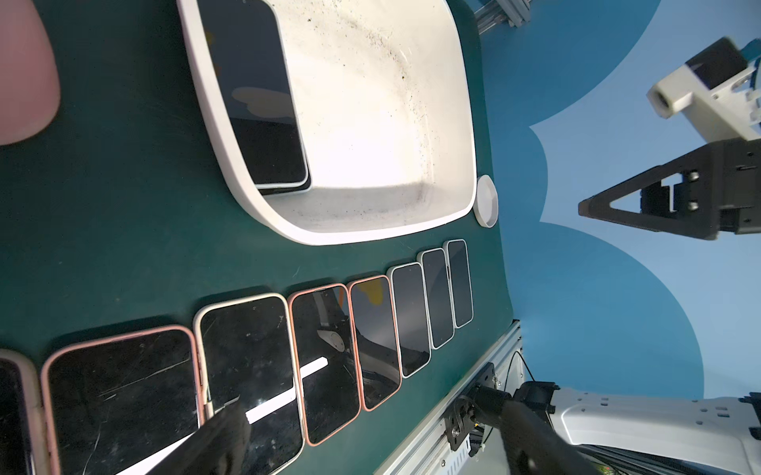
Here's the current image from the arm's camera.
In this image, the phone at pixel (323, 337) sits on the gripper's left.
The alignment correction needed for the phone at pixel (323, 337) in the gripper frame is 0.056 meters to the left and 0.115 meters down.
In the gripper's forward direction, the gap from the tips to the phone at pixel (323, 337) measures 0.152 meters.
